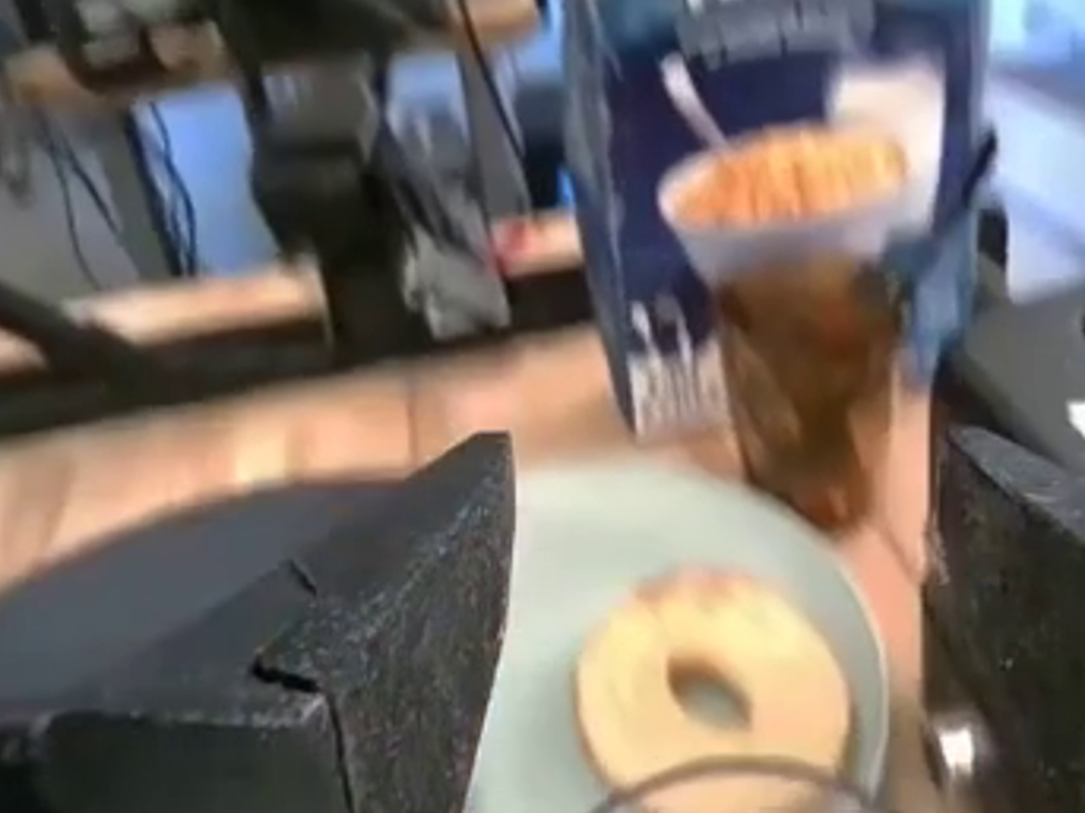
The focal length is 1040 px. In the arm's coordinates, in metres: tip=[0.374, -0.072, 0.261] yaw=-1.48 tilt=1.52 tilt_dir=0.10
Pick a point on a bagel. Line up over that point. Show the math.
Bagel: at (716, 675)
Going straight down, the gripper lands: below the image
Offset right in the image ≈ -0.005 m
Offset up in the image ≈ 0.214 m
Image right, in the arm's axes = (cos(yaw), sin(yaw)) = (cos(-1.48), sin(-1.48)) = (0.091, -0.996)
Image up, in the arm's axes = (-sin(yaw), cos(yaw)) = (0.996, 0.091)
Move = offset right × image right + offset up × image up = -0.005 × (0.091, -0.996) + 0.214 × (0.996, 0.091) = (0.213, 0.024) m
Target = tip + move = (0.374, -0.072) + (0.213, 0.024) = (0.587, -0.048) m
Length of the move = √(0.213² + 0.024²) = 0.214 m
Lined up to begin with (within 0.02 m)? 0.214 ≥ 0.02, so no
